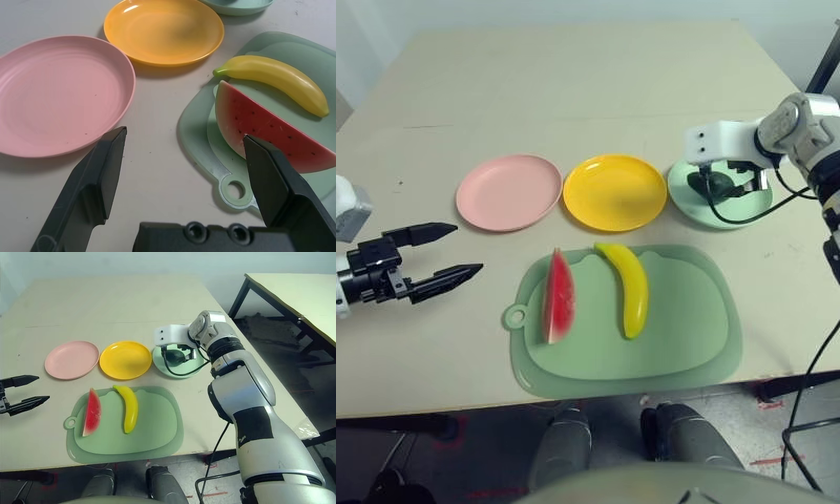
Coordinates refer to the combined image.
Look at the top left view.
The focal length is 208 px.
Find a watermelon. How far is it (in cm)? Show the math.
Pixel: (267, 132)
Opposite edges: (217, 108), (314, 171)
Size in pixels = sqrt((314 - 217)^2 + (171 - 108)^2) = 116 px
Physical size: about 10.5 cm
Distance from the camera = focal length * physical size / size in pixels = 208 * 10.5 / 116 = 18.8 cm
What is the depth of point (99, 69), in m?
0.30
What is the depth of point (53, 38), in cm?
30.7
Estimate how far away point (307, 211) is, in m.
0.08
